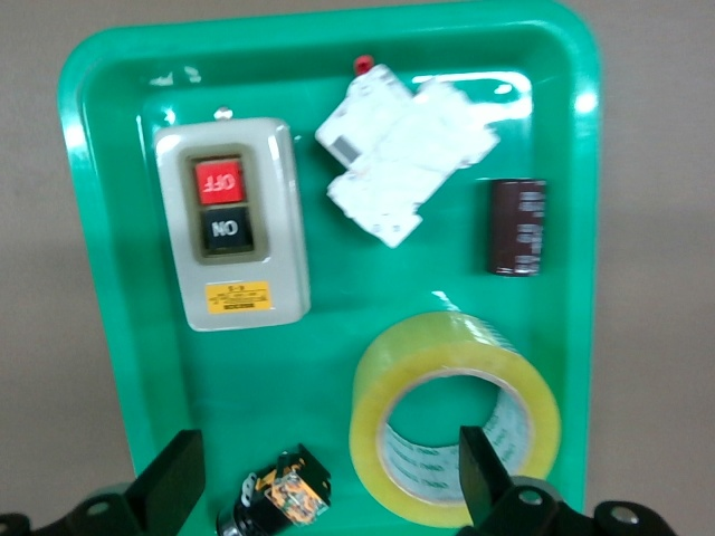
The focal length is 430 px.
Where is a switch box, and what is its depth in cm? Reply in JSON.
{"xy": [227, 172], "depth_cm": 19.1}
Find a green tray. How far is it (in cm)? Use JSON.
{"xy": [264, 390], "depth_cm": 27.0}
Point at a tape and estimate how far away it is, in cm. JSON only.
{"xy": [413, 479], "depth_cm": 24.6}
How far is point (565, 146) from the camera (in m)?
0.220
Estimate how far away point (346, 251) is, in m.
0.252
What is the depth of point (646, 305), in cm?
26.5
